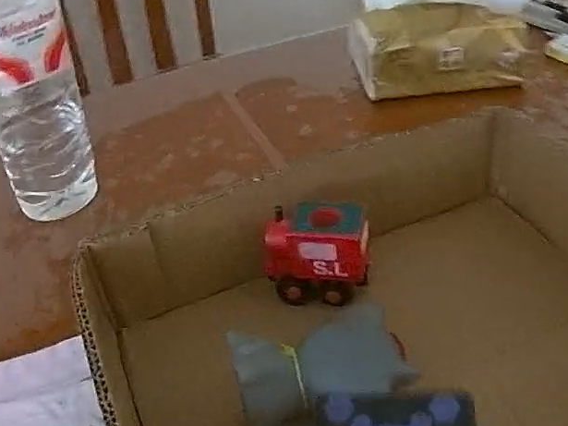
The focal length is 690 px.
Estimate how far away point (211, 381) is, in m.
0.321
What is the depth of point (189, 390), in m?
0.316
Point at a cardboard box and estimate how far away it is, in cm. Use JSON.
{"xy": [522, 281], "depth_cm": 36.2}
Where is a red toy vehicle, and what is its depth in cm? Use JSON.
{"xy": [312, 252], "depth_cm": 32.8}
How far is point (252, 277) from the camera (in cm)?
36.7
